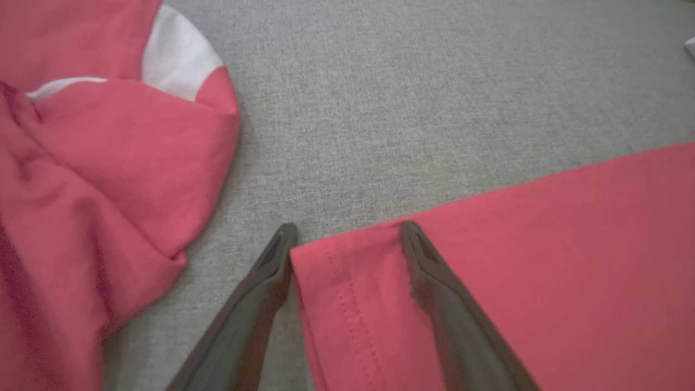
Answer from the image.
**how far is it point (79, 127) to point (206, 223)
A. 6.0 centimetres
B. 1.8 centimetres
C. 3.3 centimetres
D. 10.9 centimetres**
A

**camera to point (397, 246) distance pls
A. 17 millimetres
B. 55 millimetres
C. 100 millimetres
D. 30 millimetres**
C

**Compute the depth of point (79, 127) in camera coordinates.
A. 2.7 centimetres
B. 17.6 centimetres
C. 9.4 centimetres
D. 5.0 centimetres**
C

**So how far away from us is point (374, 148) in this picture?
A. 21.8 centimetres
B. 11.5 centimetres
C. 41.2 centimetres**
B

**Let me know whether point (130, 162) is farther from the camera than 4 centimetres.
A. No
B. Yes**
B

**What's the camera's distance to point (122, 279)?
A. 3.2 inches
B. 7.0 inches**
A

